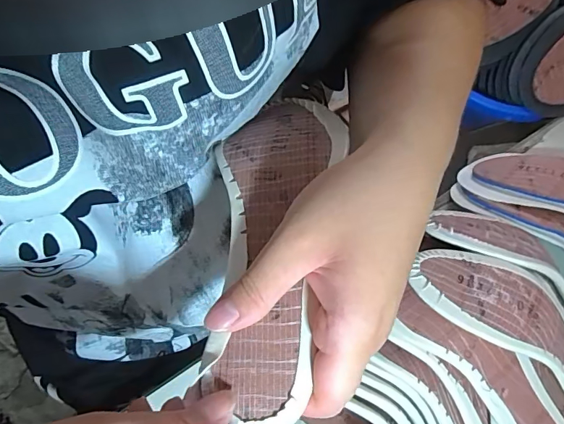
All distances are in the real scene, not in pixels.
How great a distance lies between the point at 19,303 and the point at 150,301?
7.9 cm

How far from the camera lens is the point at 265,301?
7.50 inches

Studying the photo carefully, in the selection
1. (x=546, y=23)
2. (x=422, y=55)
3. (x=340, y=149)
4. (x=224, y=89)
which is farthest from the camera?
(x=546, y=23)

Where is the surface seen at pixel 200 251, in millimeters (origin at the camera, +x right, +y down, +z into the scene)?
(-58, 30, 297)

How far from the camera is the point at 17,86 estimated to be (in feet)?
0.570

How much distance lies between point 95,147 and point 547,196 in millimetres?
394

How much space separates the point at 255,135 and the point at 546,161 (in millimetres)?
328

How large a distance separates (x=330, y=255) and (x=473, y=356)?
0.176 m

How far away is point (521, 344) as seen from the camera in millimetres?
277

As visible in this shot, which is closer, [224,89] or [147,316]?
[224,89]

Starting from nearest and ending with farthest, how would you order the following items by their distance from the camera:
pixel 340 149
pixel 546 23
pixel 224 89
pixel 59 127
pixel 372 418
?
1. pixel 59 127
2. pixel 224 89
3. pixel 340 149
4. pixel 372 418
5. pixel 546 23

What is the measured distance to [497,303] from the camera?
296mm

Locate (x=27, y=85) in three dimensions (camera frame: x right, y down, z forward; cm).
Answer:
(-10.5, -5.1, 17.8)

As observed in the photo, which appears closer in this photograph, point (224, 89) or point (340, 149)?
point (224, 89)

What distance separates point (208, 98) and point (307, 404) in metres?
0.154

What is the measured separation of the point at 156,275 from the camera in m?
0.285

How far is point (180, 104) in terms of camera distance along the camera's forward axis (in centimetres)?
21.4

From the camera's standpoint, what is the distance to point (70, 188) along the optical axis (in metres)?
0.188

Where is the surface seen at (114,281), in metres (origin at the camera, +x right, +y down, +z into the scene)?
(-0.103, 0.043, 0.249)

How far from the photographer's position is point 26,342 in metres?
0.418

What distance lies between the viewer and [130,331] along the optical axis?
0.324 m

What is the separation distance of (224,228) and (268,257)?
120 millimetres

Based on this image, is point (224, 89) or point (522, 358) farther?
point (522, 358)
